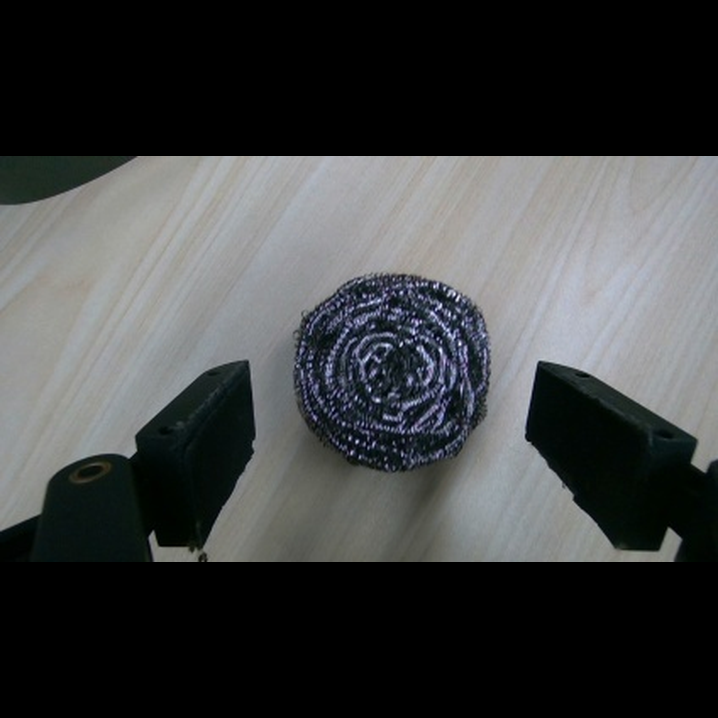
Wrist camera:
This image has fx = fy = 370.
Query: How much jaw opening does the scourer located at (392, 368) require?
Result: From the image, the width of the scourer located at (392, 368) is estimated at 2.1 inches.
